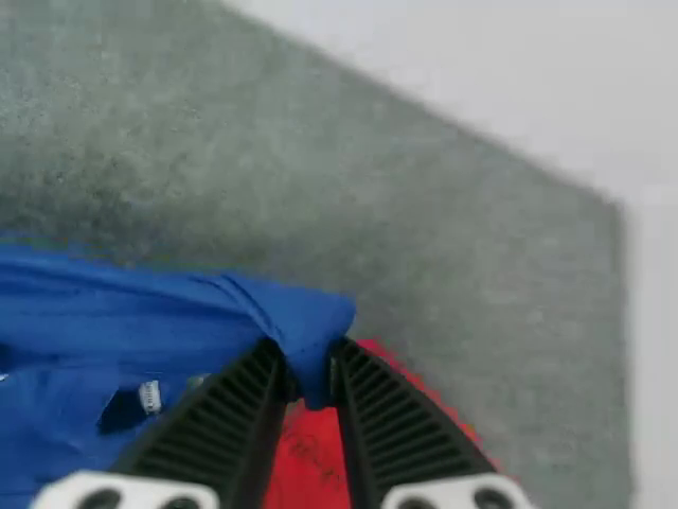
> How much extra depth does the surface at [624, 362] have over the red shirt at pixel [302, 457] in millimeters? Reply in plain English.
The extra depth of the surface at [624, 362] over the red shirt at pixel [302, 457] is 166 mm.
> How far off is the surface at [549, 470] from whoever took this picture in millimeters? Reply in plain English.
The surface at [549, 470] sits 416 mm from the camera.
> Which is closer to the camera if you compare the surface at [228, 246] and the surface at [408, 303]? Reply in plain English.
Comparing how far the surface at [228, 246] and the surface at [408, 303] are from the camera, the nearer is the surface at [228, 246].
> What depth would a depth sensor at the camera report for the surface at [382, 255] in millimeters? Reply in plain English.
Seen from the camera, the surface at [382, 255] lies at a depth of 394 mm.
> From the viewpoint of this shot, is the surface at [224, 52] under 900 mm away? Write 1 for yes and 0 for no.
1
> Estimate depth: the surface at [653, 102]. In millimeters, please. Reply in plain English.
From the viewpoint of this photo, the surface at [653, 102] is 421 mm away.
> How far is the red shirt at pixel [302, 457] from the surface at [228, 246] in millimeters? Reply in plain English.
The distance of the red shirt at pixel [302, 457] from the surface at [228, 246] is about 153 mm.
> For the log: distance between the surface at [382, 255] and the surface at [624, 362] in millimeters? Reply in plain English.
The surface at [624, 362] lies at a distance from the surface at [382, 255] of about 286 mm.
